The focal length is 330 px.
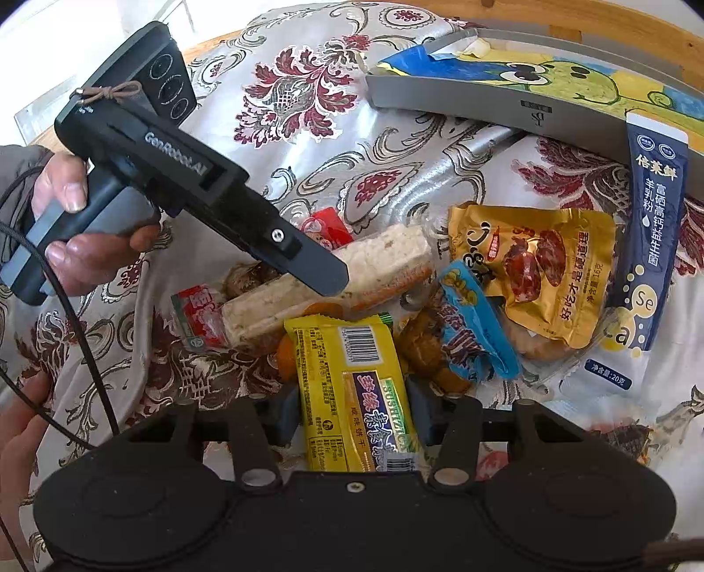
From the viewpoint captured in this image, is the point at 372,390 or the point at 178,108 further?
the point at 178,108

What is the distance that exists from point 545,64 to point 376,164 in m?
0.281

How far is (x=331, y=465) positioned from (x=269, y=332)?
80mm

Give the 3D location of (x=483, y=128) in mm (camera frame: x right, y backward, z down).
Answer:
(98, -214, -135)

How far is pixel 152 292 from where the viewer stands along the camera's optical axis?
0.687ft

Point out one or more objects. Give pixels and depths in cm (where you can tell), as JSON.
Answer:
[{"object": "yellow packet", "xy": [352, 387], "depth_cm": 12.2}, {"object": "gold pouch", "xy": [537, 273], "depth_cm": 13.1}, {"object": "silver cloth", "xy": [343, 145], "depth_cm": 28.8}, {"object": "navy sachet", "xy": [651, 229]}]

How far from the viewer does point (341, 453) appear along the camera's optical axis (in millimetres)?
108

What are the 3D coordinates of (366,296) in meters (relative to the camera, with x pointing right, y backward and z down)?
(0.005, -0.161, -0.003)

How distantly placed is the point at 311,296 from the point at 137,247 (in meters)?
0.106

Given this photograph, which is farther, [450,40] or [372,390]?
[450,40]

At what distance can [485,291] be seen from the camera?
150 mm

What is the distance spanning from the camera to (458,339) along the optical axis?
14.6 cm

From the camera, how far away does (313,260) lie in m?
0.140

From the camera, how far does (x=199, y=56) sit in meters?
0.370

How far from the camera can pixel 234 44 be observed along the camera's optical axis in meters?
0.318

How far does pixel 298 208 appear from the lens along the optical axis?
25.2cm

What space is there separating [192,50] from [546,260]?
0.661 metres

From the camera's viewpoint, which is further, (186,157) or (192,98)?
(192,98)
